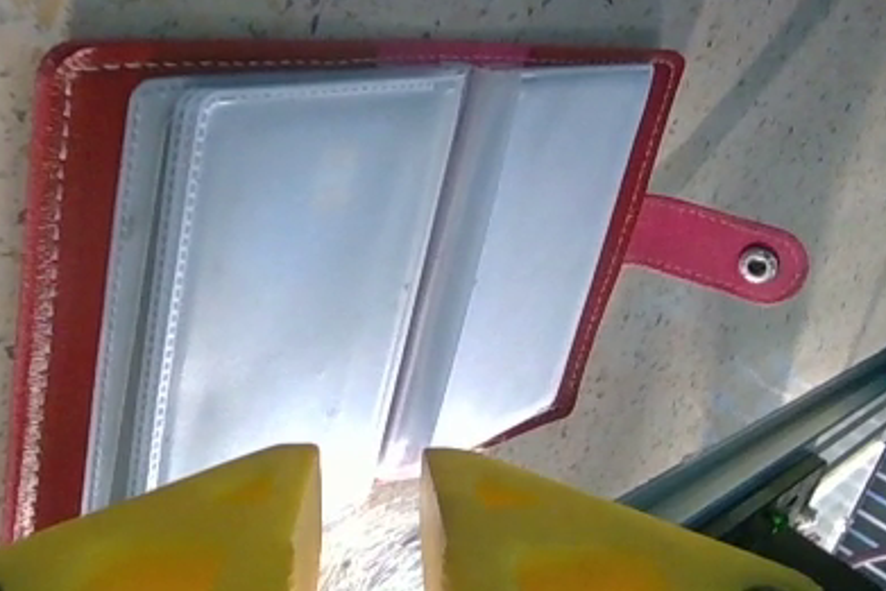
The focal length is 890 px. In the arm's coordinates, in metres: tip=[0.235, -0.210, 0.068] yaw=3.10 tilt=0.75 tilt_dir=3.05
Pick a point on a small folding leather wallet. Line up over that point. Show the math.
Small folding leather wallet: pixel (350, 247)
Going straight down, the gripper lands at: (129, 279)
Offset right in the picture ≈ 0.036 m
Offset up in the picture ≈ -0.009 m, ignoring height (the point only appears above the landing spot because of the viewpoint)
Picture right, in the arm's axes = (cos(yaw), sin(yaw)) = (cos(3.10), sin(3.10)) = (-0.999, 0.042)
Picture up, in the arm's axes = (-sin(yaw), cos(yaw)) = (-0.042, -0.999)
Move = offset right × picture right + offset up × picture up = 0.036 × (-0.999, 0.042) + (-0.009) × (-0.042, -0.999) = (-0.036, 0.011) m
Target = tip + move = (0.235, -0.210) + (-0.036, 0.011) = (0.199, -0.199) m
Length of the move = √((-0.036)² + 0.011²) = 0.038 m
Already lined up (within 0.02 m)? 0.038 ≥ 0.02, so no
